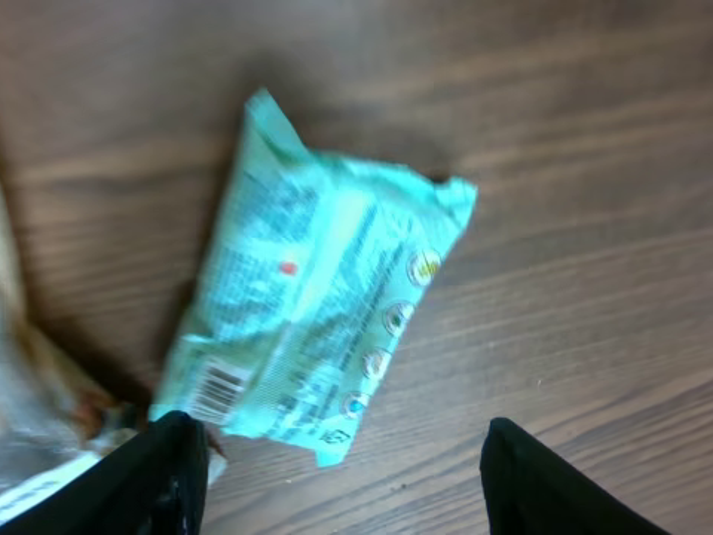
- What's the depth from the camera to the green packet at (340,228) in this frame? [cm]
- ~15.3 cm.
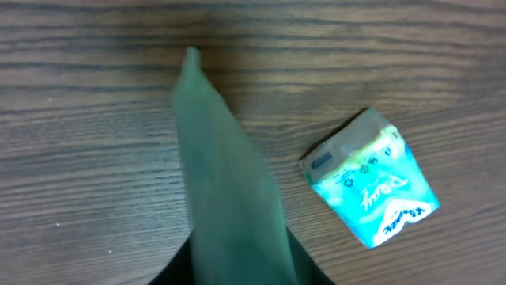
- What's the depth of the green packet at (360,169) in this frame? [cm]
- ~13.3 cm.
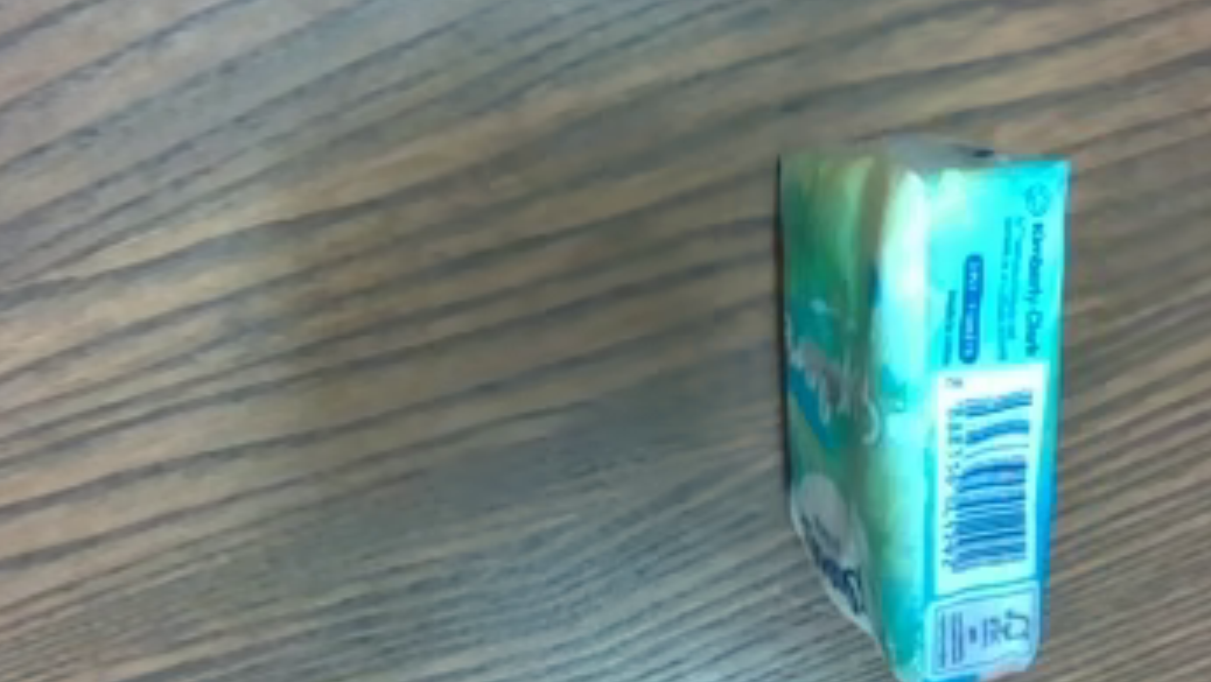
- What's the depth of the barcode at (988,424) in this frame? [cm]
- ~15.3 cm.
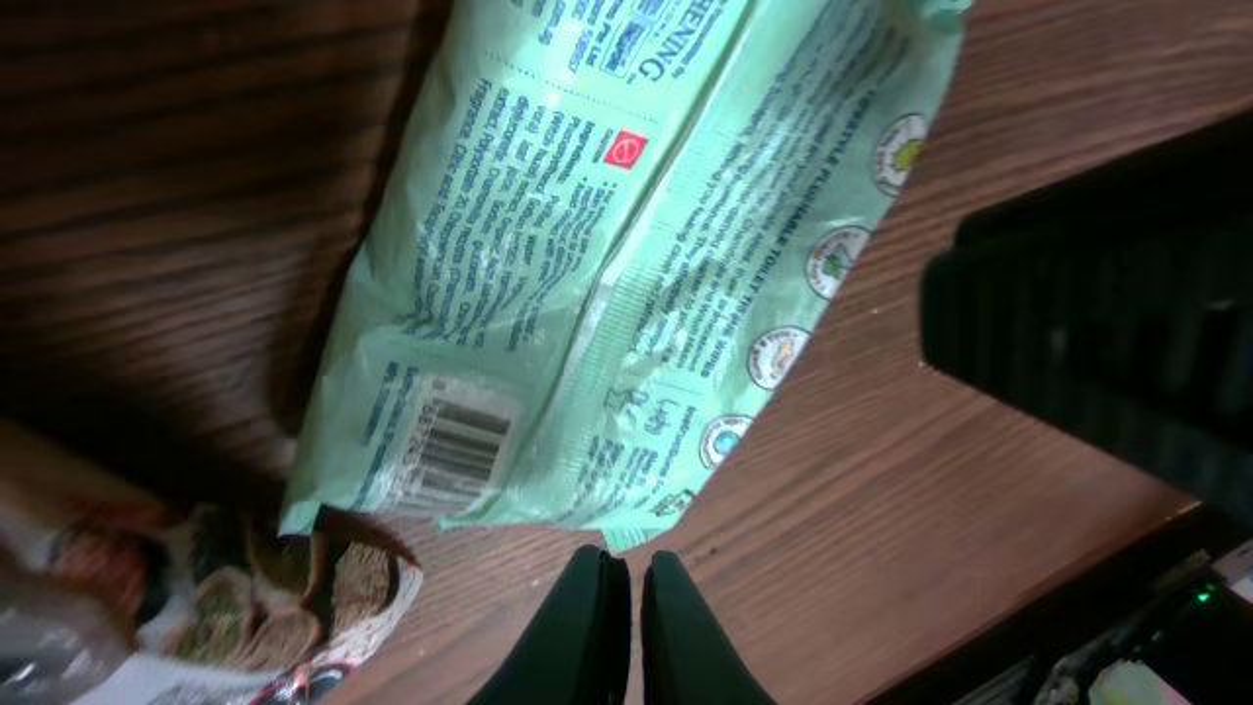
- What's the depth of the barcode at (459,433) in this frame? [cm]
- ~9.8 cm.
